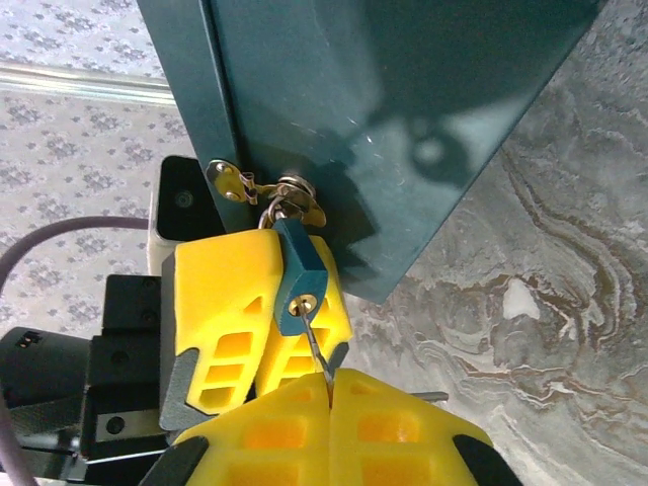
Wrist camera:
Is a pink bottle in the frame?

no

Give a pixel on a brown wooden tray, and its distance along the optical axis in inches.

I don't see the brown wooden tray anywhere in the frame.

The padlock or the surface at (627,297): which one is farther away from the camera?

Comparing the surface at (627,297) and the padlock, the more distant object is the surface at (627,297).

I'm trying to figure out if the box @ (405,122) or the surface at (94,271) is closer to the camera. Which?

Depth-wise, of the box @ (405,122) and the surface at (94,271), the nearer is the box @ (405,122).

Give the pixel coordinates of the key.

(315,345)

